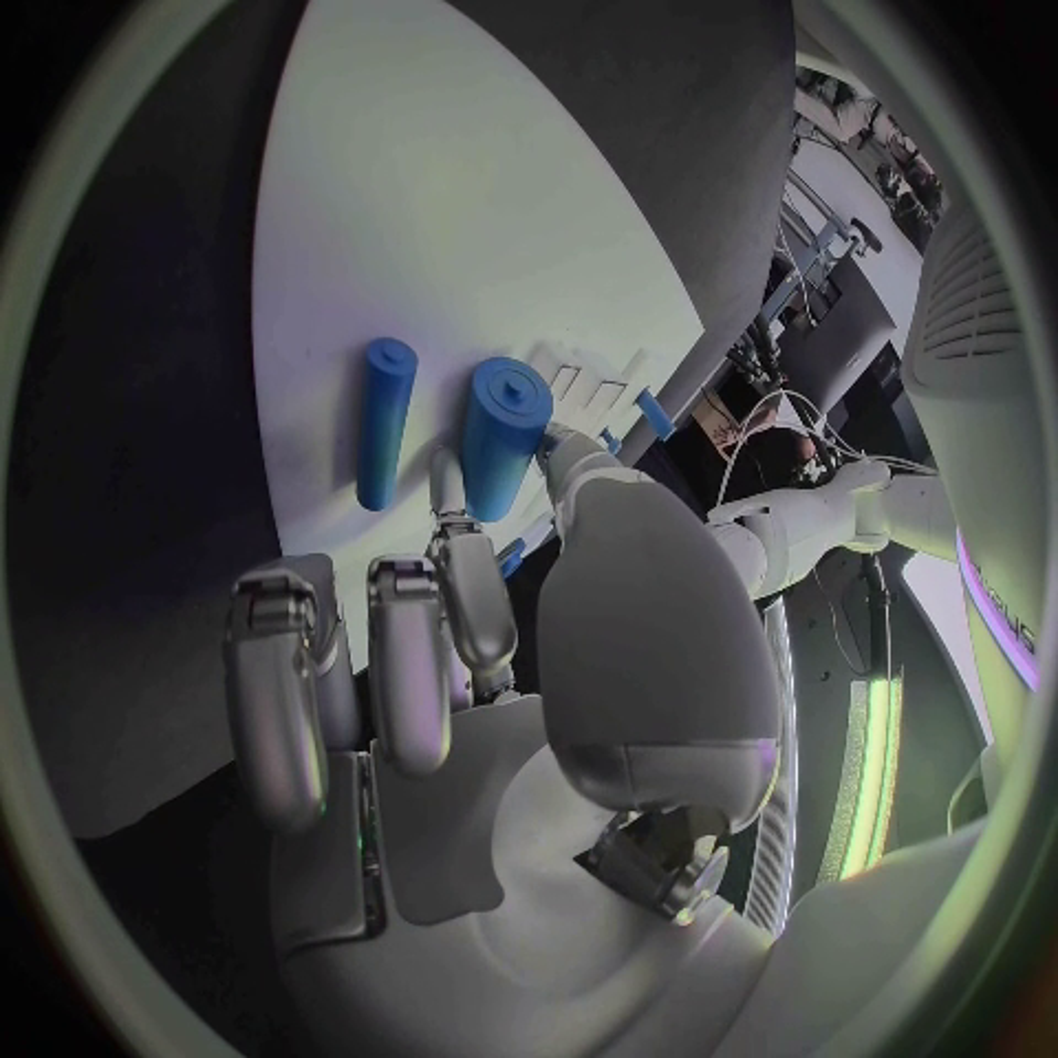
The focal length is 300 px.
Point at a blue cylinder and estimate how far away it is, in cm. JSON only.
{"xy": [391, 364], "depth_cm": 6.9}
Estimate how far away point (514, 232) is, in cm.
7.4
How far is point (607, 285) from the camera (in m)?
0.120
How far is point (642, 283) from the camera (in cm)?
13.6
